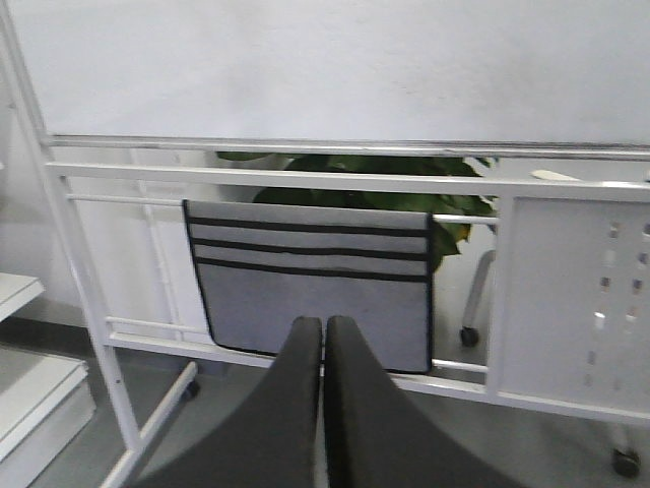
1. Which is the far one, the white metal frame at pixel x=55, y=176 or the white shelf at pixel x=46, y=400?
the white shelf
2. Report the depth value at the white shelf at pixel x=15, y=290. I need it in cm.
Roughly 123.5 cm.
